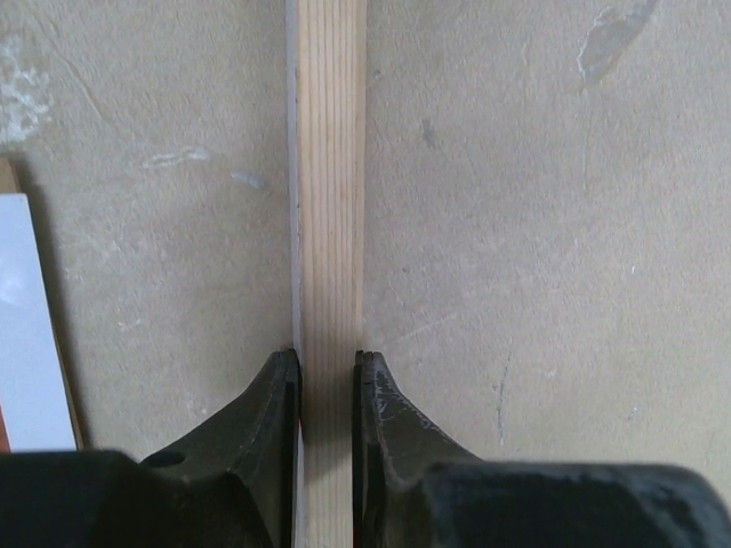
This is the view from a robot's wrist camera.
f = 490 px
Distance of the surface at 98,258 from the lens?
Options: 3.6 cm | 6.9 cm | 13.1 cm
13.1 cm
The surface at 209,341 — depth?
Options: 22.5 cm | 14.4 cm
14.4 cm
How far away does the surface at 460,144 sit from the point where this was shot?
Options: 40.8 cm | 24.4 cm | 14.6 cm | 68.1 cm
14.6 cm
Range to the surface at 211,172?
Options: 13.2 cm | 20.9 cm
13.2 cm
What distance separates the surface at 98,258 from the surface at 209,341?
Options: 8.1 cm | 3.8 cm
3.8 cm
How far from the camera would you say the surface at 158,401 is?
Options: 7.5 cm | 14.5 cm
14.5 cm
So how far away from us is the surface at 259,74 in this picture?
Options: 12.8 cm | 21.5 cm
12.8 cm
